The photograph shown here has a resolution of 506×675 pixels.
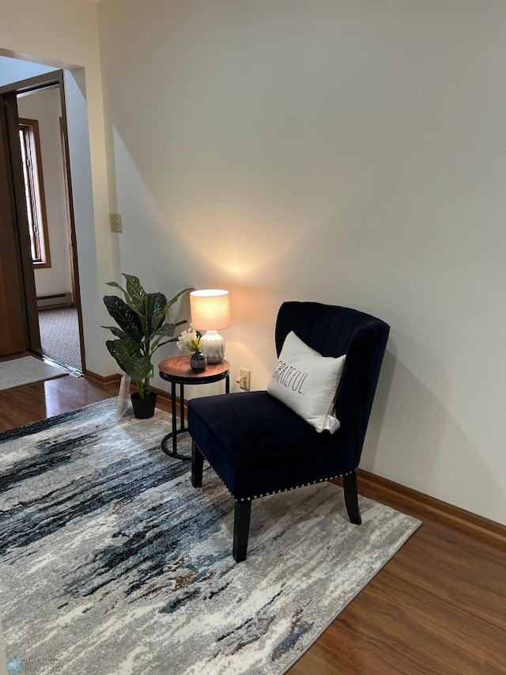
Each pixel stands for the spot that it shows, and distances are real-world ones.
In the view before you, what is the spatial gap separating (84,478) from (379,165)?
201 centimetres

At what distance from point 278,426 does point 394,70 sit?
153 cm

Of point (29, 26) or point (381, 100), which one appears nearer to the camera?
point (381, 100)

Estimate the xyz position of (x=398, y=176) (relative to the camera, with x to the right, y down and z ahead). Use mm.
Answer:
(619, -684, 2197)

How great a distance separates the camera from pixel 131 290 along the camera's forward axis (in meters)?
3.08

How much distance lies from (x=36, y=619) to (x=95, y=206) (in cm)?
261

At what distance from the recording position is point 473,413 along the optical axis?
2154 mm

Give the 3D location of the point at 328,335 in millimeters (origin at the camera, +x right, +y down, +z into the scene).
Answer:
(339, -7, 2324)

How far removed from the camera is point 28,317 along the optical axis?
455cm

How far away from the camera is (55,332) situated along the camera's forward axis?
17.1 ft

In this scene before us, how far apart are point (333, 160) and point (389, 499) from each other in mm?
1593

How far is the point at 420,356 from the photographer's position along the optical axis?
7.42 feet

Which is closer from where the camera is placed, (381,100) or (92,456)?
(381,100)

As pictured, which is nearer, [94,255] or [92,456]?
[92,456]

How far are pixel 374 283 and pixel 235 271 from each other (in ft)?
2.92

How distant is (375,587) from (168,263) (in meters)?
2.24

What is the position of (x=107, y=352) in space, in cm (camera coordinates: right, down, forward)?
(-106, 11, 378)

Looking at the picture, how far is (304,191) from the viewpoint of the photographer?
2.52 m

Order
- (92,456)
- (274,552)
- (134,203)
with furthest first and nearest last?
(134,203), (92,456), (274,552)

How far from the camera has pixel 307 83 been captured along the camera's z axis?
2416 mm

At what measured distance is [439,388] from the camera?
2232 mm

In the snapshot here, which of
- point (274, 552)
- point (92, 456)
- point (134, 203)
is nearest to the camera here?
point (274, 552)

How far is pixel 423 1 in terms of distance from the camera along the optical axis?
2.00 metres
